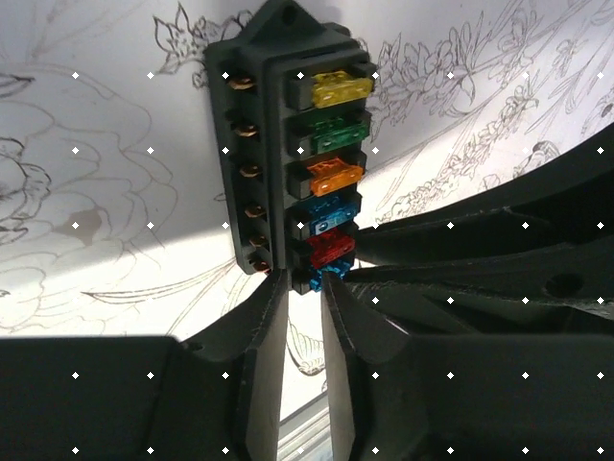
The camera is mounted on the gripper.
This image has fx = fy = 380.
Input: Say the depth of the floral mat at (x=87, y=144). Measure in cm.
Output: Approx. 10.5 centimeters.
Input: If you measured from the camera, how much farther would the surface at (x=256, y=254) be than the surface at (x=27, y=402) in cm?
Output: Approx. 12.8 centimeters.
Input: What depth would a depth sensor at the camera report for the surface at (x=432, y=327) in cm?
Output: Approx. 15.3 centimeters.
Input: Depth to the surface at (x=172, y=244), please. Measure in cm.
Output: Approx. 14.2 centimeters.
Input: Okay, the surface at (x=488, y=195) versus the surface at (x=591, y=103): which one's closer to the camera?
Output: The surface at (x=488, y=195).
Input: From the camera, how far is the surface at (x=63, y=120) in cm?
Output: Approx. 9.9 centimeters.
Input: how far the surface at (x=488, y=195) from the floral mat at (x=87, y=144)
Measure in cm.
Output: Approx. 14.0 centimeters.
